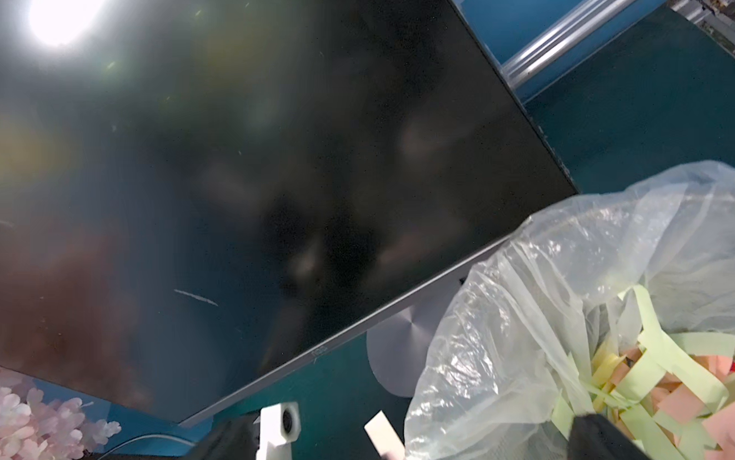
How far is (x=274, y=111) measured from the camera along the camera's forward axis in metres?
0.239

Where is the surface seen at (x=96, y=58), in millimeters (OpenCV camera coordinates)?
(-147, -88, 221)

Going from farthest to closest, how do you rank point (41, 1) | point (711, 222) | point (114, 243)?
1. point (114, 243)
2. point (41, 1)
3. point (711, 222)

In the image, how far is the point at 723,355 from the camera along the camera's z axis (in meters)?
0.250

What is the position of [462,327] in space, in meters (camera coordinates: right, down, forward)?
(0.058, 0.055, 0.221)

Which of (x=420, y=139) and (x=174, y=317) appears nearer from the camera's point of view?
(x=420, y=139)

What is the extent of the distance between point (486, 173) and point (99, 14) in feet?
0.786

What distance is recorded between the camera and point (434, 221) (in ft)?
0.977

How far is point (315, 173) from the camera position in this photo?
0.888 ft

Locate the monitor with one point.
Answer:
[193, 147]

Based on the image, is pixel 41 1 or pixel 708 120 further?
pixel 708 120

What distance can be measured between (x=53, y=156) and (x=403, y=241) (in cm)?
24.7

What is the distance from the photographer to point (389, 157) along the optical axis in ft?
0.847

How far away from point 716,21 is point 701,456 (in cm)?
49.1

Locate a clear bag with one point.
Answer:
[475, 366]

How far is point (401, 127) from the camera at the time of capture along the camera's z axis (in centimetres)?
24.1

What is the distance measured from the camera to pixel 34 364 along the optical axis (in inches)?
18.77

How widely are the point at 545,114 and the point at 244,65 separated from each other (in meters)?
0.500

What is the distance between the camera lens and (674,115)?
42.5 cm
